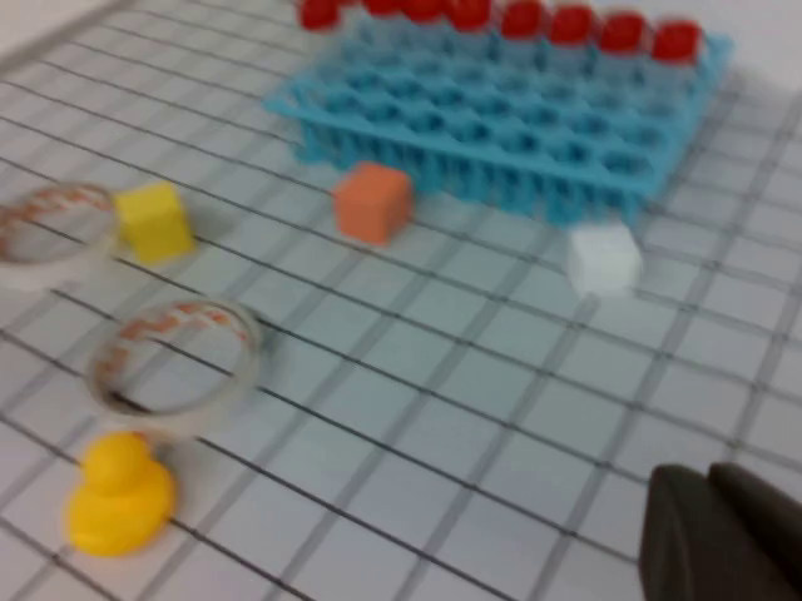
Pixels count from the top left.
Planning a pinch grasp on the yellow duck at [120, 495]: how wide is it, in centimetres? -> 4.3 centimetres
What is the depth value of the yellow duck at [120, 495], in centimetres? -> 33.4 centimetres
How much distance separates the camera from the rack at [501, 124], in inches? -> 18.7 inches
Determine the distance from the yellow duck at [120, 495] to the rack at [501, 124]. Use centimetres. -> 30.6 centimetres
